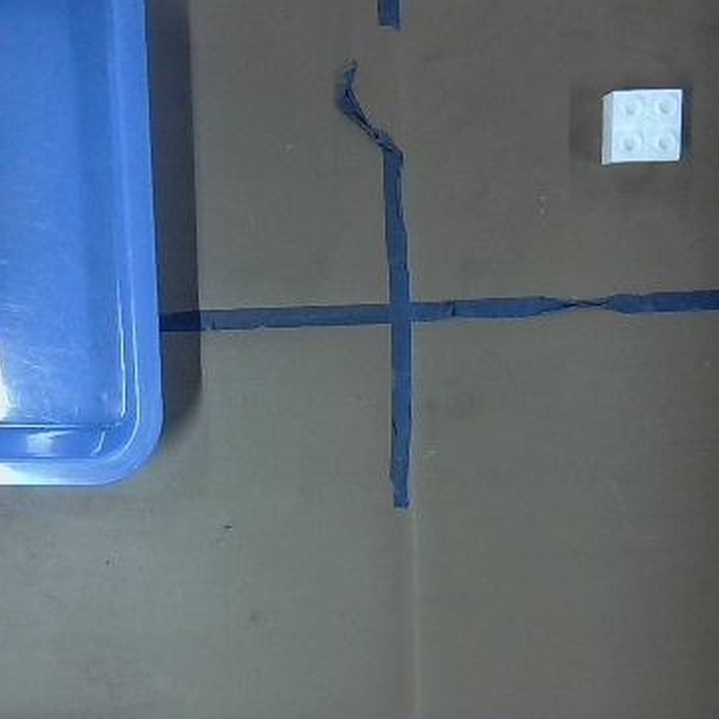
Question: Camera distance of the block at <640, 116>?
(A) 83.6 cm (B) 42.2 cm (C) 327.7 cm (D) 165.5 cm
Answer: B

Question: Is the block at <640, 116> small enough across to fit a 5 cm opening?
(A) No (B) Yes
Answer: B

